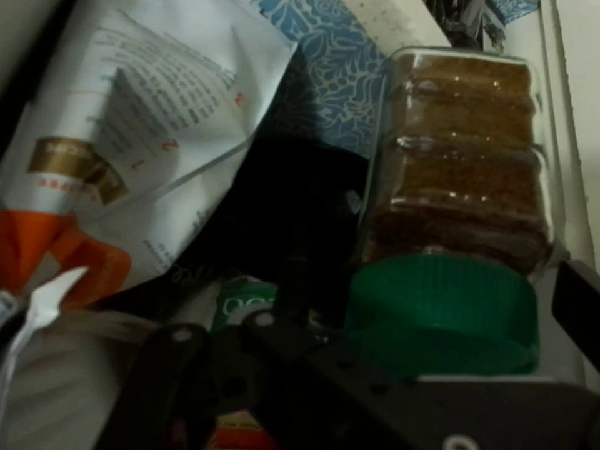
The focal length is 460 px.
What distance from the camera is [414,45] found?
0.601 feet

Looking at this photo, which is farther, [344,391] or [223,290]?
[223,290]

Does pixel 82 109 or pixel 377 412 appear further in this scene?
pixel 82 109

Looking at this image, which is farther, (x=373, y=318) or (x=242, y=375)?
(x=373, y=318)

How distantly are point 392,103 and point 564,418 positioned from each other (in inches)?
4.67

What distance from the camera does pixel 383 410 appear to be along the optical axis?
0.252ft

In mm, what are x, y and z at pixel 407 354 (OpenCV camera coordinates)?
(35, 42, 145)

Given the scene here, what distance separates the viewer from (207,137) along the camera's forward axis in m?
0.155

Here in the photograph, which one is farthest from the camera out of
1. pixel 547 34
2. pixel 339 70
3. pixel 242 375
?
pixel 547 34

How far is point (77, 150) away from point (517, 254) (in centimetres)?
12.8

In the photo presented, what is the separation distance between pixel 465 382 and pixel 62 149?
108mm

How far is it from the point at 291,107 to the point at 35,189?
0.137m

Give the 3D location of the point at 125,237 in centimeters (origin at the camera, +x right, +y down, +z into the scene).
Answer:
(-5.4, 0.4, 15.0)

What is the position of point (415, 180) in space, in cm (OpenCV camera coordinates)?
(3.7, -1.4, 14.3)

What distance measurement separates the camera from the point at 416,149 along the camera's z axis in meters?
0.150

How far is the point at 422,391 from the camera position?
8.1 cm

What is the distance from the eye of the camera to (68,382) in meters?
0.190

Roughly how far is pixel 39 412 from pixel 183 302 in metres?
0.065

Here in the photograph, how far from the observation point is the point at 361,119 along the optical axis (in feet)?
0.741

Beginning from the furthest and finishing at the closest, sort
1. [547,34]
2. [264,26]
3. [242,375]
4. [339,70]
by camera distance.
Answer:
[547,34] → [339,70] → [264,26] → [242,375]

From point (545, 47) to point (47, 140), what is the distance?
436mm

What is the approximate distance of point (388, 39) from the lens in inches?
7.22

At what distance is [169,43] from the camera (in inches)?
5.88
